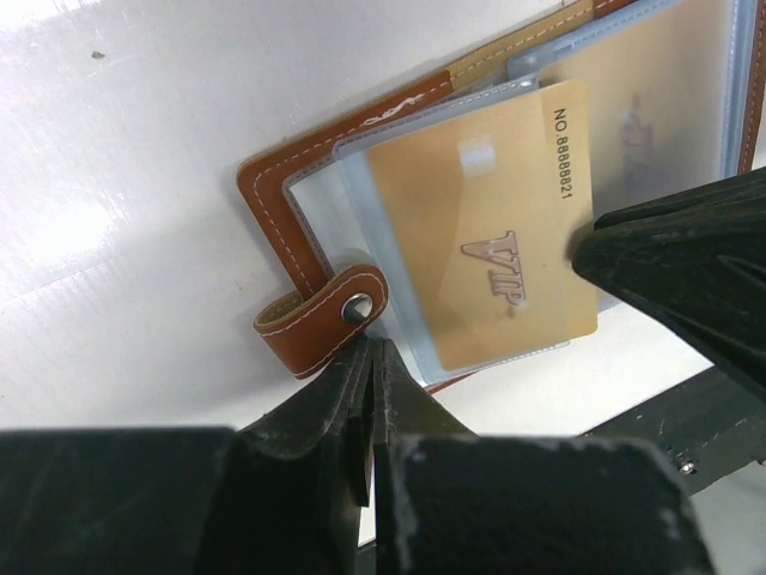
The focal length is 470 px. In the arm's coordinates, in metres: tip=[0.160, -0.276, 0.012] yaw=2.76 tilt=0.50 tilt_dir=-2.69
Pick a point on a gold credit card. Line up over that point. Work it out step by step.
Gold credit card: at (485, 188)
Spot straight below the gripper: (371, 338)
Error right in the picture ≈ 0.026 m
Error up in the picture ≈ 0.051 m
Picture right, in the arm's axes = (cos(yaw), sin(yaw)) = (cos(2.76), sin(2.76)) = (-0.928, 0.372)
Picture up, in the arm's axes = (-sin(yaw), cos(yaw)) = (-0.372, -0.928)
Move = error right × picture right + error up × picture up = 0.026 × (-0.928, 0.372) + 0.051 × (-0.372, -0.928) = (-0.043, -0.038) m
New position = tip + move = (0.160, -0.276) + (-0.043, -0.038) = (0.117, -0.314) m
Distance to move = √((-0.043)² + (-0.038)²) = 0.057 m
Lined up before moving (within 0.02 m)? 0.057 ≥ 0.02, so no
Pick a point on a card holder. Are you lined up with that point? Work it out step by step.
Card holder: at (267, 176)
Spot straight below the gripper: (371, 338)
Error right in the picture ≈ -0.027 m
Error up in the picture ≈ 0.056 m
Picture right, in the arm's axes = (cos(yaw), sin(yaw)) = (cos(2.76), sin(2.76)) = (-0.928, 0.372)
Picture up, in the arm's axes = (-sin(yaw), cos(yaw)) = (-0.372, -0.928)
Move = error right × picture right + error up × picture up = -0.027 × (-0.928, 0.372) + 0.056 × (-0.372, -0.928) = (0.004, -0.062) m
New position = tip + move = (0.160, -0.276) + (0.004, -0.062) = (0.164, -0.338) m
Distance to move = √(0.004² + (-0.062)²) = 0.062 m
Lined up (within 0.02 m)? 0.062 ≥ 0.02, so no
